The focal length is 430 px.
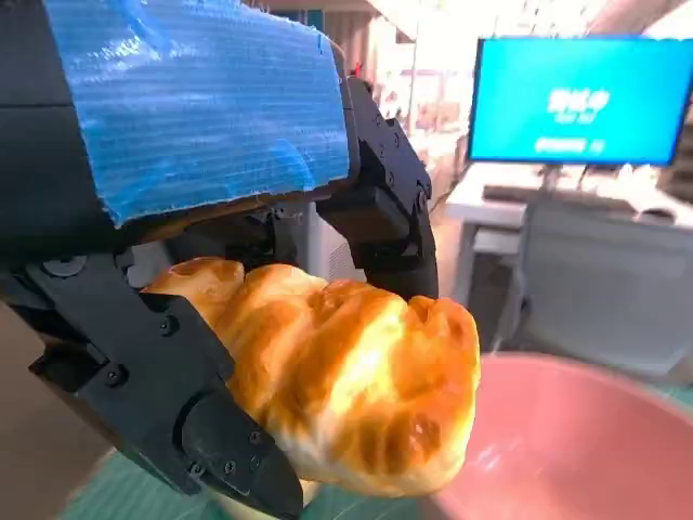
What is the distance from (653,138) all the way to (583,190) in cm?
20.8

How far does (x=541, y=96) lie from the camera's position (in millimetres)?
1129

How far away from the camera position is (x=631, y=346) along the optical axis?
969 mm

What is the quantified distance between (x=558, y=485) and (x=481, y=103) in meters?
1.060

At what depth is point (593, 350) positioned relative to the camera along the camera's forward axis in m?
1.021

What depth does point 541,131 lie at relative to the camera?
115.8 centimetres

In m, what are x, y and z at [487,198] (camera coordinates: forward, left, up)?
(1.229, -0.413, 0.185)

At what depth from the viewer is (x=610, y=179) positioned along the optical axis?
1363 millimetres

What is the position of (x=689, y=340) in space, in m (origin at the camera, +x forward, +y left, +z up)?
(0.896, -0.733, -0.166)

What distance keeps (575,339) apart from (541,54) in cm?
73.5

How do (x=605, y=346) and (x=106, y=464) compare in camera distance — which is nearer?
(x=106, y=464)

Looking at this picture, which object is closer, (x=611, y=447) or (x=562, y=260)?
(x=611, y=447)

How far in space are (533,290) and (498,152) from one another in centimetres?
40.3

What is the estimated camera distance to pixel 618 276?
3.105ft

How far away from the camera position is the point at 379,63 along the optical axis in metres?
3.185

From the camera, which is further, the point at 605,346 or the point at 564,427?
the point at 605,346

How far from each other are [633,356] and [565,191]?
484mm

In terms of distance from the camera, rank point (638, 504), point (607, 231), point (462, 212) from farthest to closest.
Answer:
1. point (462, 212)
2. point (607, 231)
3. point (638, 504)

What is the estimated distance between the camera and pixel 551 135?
115.8 cm

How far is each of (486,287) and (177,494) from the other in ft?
4.271

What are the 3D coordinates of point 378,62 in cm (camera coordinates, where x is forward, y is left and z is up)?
(318.3, -25.1, 150.8)

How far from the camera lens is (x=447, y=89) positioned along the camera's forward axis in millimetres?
3176

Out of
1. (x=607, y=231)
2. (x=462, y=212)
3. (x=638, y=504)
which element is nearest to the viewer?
(x=638, y=504)
